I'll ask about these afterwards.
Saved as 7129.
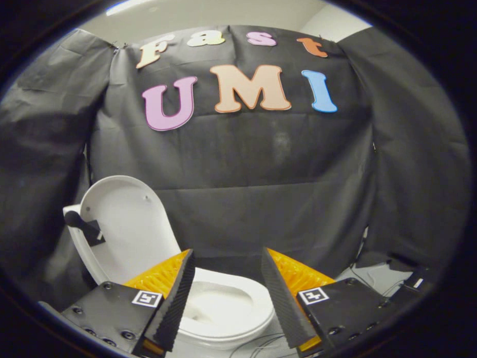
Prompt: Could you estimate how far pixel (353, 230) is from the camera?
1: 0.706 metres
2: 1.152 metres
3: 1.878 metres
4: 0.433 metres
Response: 1

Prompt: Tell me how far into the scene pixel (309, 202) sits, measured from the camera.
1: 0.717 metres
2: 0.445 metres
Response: 1

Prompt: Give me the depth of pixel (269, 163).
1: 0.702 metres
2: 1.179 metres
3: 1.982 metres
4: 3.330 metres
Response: 1

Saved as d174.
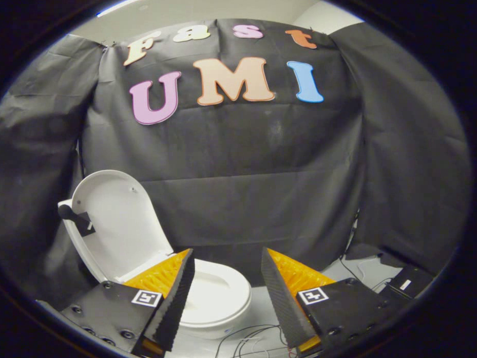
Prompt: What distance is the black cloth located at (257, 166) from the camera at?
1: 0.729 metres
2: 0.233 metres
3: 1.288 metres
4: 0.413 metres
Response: 1

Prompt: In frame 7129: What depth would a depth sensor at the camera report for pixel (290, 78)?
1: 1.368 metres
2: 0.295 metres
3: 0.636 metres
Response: 3

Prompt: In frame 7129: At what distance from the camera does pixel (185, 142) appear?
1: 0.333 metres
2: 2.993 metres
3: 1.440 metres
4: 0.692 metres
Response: 4

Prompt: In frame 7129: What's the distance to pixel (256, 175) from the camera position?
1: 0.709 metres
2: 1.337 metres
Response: 1

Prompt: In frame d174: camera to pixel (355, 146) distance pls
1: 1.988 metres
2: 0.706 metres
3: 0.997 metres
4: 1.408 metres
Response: 2

